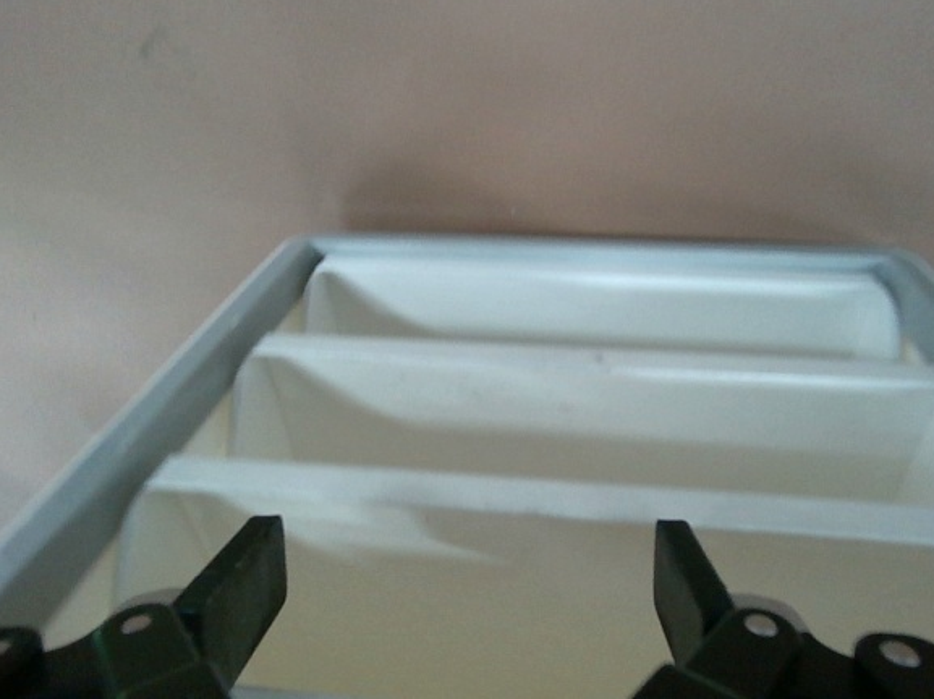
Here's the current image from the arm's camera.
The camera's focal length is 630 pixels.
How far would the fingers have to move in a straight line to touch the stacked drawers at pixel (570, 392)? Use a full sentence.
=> The straight-line distance between the gripper tips and the stacked drawers at pixel (570, 392) is 7.8 centimeters.
